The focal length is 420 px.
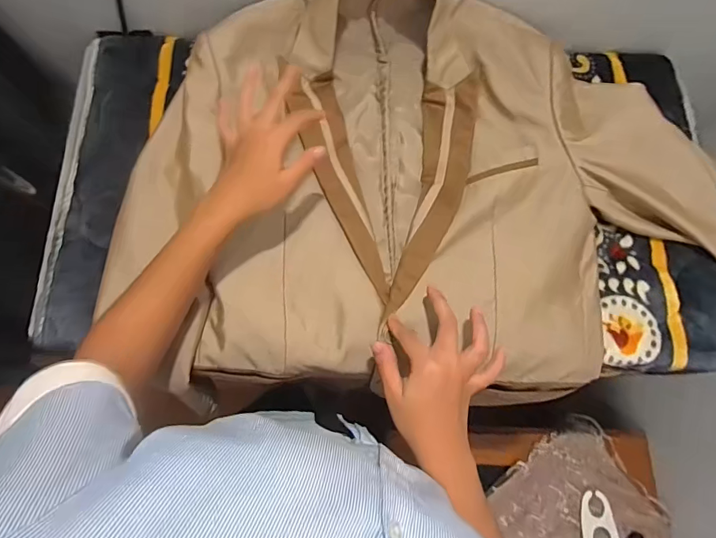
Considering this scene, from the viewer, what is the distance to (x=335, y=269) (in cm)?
46.5

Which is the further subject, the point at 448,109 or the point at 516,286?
the point at 448,109

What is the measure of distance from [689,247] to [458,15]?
1.238 ft

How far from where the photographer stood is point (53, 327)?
0.434 m

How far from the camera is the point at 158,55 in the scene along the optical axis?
49.6 cm

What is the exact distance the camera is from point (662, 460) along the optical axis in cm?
109.8

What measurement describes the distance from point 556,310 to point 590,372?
8.3 centimetres

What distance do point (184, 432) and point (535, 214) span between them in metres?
0.412

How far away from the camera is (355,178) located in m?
0.497

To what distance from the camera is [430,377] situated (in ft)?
1.287

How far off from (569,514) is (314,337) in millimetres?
734

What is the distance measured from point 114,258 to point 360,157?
12.04 inches

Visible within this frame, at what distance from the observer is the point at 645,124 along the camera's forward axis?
0.499m

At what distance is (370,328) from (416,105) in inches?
11.40

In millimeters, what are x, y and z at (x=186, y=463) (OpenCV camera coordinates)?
(-132, 147, 320)

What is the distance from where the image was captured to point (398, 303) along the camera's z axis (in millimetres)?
464

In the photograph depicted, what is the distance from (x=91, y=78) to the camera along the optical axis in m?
0.490

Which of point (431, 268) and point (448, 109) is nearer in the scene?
point (431, 268)

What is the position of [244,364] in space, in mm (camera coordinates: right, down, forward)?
(-126, 103, 458)

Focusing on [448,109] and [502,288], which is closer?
[502,288]

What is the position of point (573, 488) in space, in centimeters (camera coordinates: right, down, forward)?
(40.6, 41.6, 90.7)
